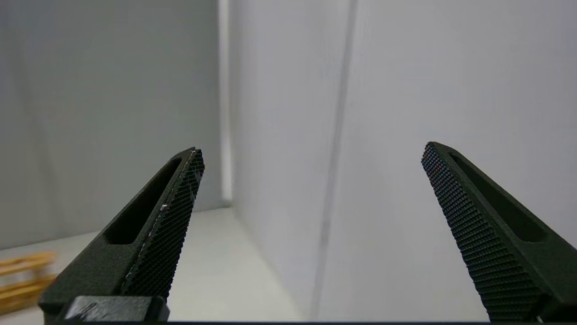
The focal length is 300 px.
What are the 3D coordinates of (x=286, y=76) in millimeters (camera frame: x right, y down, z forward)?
(-4, -141, 483)

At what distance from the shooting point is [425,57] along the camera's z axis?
0.848ft

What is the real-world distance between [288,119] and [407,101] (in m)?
0.245

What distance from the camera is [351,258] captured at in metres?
0.396

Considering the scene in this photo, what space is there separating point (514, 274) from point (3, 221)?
896 mm

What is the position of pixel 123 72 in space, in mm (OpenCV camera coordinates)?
(-360, -195, 644)

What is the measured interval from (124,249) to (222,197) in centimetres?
80.9

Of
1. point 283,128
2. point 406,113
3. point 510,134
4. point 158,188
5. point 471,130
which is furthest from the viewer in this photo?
point 283,128

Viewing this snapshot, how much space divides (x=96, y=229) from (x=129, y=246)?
2.645 ft

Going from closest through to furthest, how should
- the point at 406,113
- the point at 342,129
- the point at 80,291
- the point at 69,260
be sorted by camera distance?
the point at 80,291, the point at 406,113, the point at 342,129, the point at 69,260

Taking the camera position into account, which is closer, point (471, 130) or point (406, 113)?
point (471, 130)

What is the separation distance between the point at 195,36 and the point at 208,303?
573 millimetres

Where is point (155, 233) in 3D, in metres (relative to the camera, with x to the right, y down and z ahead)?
(-0.037, 0.019, 0.081)

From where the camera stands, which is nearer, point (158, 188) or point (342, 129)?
point (158, 188)

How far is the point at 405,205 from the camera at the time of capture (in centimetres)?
30.1

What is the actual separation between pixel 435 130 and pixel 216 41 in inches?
23.55

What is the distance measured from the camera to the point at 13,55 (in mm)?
557

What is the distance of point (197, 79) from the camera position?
2.360 ft

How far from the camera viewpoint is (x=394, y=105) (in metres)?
0.298

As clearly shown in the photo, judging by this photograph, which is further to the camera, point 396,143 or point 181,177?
point 396,143

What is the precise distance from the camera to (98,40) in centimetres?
60.5

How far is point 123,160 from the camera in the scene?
70.9 cm

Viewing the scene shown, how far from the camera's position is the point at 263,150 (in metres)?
0.606
